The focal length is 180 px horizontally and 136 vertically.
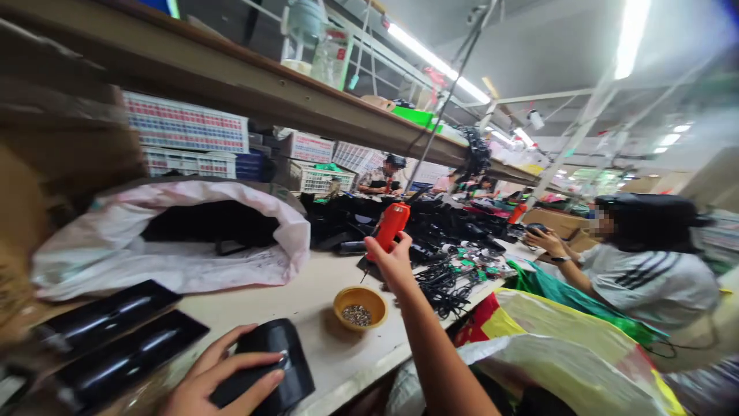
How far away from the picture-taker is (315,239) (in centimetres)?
59.5

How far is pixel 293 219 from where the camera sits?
437 mm

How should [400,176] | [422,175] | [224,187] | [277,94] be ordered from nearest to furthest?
1. [277,94]
2. [224,187]
3. [400,176]
4. [422,175]

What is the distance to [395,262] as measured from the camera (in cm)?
29.3

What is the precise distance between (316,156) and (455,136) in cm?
229.4

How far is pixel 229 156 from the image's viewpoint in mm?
1432

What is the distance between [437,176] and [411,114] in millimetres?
3164

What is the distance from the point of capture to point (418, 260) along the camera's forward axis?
2.091ft

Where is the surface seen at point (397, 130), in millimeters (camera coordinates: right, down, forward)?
(66, -225, 407)

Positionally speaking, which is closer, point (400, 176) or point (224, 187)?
point (224, 187)

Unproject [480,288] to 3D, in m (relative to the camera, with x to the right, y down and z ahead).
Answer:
(0.341, 0.332, 0.553)

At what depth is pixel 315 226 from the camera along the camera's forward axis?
66.8 centimetres

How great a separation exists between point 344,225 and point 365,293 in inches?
12.12

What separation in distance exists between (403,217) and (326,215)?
492 millimetres

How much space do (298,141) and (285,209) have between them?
2325mm

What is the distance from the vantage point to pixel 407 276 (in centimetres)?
28.5

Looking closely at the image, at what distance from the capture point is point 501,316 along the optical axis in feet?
1.493

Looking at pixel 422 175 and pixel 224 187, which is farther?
pixel 422 175

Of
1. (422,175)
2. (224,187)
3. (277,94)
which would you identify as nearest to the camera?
(277,94)

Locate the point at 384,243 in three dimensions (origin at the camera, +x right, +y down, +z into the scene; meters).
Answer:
(0.032, 0.100, 0.364)

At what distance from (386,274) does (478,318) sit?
0.468 meters

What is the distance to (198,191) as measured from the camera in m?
0.339
